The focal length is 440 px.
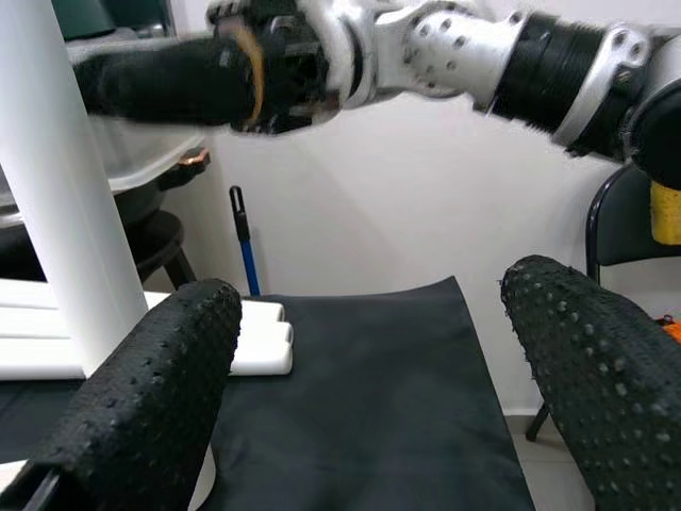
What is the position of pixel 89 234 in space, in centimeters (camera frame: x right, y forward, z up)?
(-10.8, 18.5, 0.7)

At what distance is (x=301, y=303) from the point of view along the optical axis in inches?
16.82

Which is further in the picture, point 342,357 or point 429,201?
point 429,201

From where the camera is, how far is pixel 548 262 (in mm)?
94

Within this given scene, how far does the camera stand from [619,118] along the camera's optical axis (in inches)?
8.36

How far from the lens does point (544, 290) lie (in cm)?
8.6

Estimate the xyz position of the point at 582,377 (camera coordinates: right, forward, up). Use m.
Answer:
(0.040, 0.072, -0.021)

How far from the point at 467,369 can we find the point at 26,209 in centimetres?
29.7

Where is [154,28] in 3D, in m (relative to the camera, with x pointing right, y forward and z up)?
(-0.243, 0.564, 0.290)

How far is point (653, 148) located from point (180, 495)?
236 millimetres

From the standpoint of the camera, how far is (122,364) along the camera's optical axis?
6.5cm

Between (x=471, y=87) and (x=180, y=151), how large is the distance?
40.7 cm

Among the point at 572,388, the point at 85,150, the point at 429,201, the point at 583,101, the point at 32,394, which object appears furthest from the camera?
the point at 429,201

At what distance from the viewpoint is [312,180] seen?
820 millimetres

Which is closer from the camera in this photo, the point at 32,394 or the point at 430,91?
the point at 430,91

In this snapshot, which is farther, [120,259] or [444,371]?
[444,371]

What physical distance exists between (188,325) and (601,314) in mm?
70

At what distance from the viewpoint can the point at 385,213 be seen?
0.832 metres

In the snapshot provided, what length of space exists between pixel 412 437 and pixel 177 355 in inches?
9.86

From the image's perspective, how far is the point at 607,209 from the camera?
75.4 centimetres

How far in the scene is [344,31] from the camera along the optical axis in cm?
22.9

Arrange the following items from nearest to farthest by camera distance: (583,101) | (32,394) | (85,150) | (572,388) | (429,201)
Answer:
1. (572,388)
2. (85,150)
3. (583,101)
4. (32,394)
5. (429,201)

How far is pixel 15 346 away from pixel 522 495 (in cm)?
38.6
